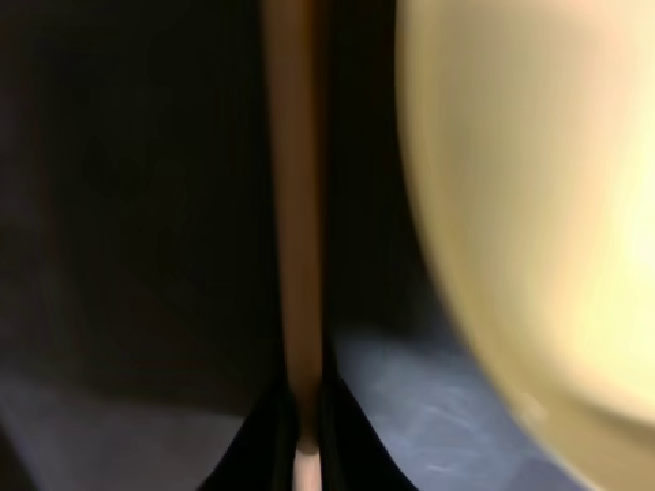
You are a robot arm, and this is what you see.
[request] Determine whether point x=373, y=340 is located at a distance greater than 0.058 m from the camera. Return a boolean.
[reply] true
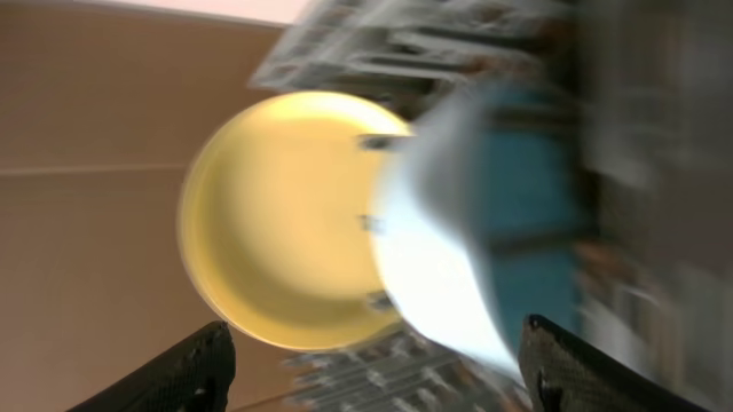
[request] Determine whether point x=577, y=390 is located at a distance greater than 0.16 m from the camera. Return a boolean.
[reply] false
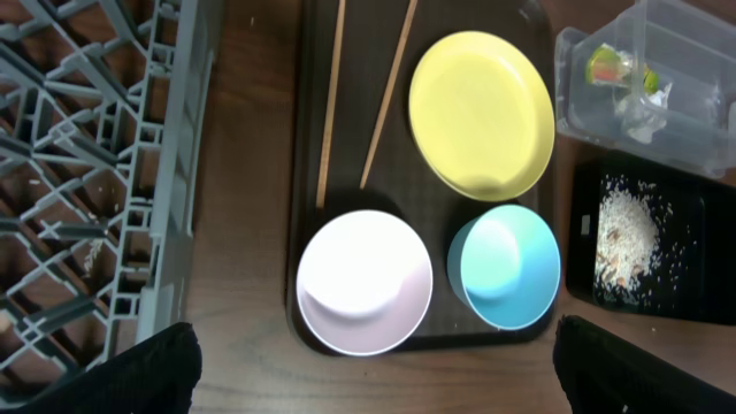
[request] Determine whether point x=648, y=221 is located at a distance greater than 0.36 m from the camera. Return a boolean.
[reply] true
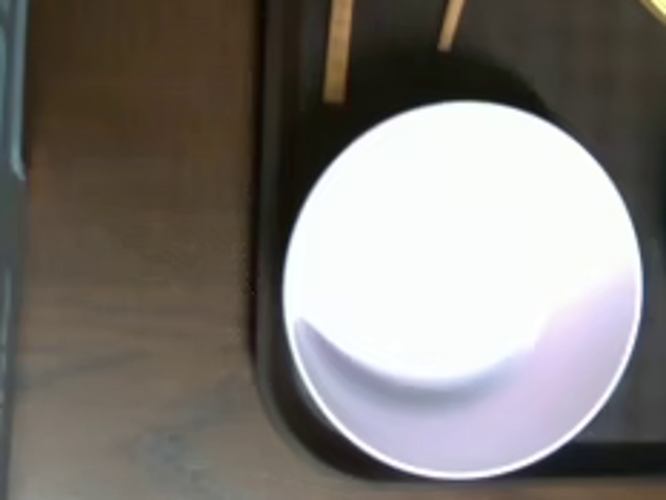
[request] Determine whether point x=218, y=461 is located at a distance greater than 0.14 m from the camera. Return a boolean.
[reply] true
